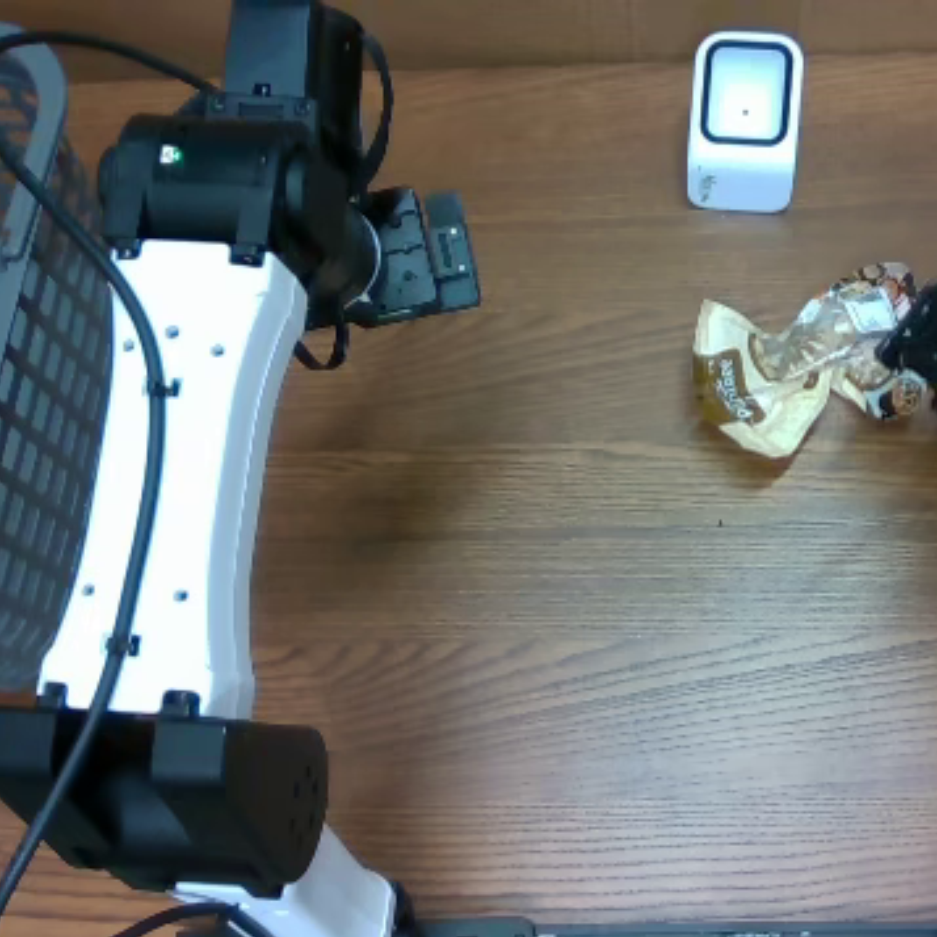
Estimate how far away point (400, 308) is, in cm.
64.8
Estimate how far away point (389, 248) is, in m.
0.65
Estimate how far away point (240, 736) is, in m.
0.42
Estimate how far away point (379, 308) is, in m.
0.65
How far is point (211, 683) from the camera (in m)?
0.42
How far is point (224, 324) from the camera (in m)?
0.45
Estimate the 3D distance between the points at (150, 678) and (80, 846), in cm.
9.3
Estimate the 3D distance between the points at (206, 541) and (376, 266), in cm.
23.2
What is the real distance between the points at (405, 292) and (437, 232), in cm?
4.5
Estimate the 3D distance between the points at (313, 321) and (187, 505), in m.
0.23
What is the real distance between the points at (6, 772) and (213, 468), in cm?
12.5
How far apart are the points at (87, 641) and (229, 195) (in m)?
0.17
